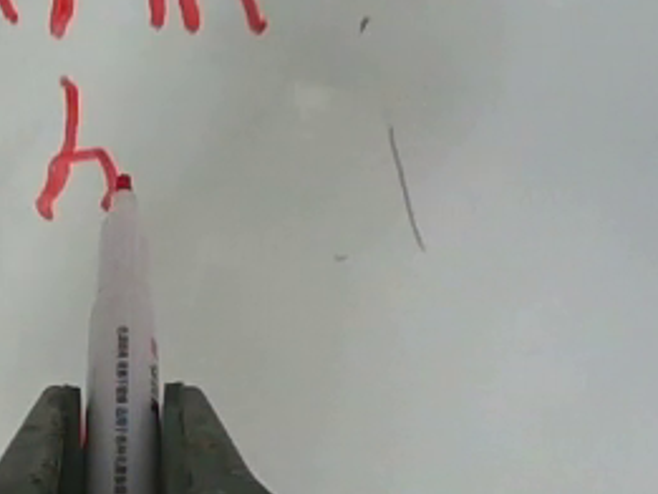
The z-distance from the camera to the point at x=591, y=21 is 245 millimetres.
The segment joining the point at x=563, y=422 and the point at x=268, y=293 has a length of 86 millimetres.
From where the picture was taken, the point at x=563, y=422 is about 300 millimetres away.
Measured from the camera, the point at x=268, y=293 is 277 millimetres away.
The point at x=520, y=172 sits 263 millimetres from the camera.
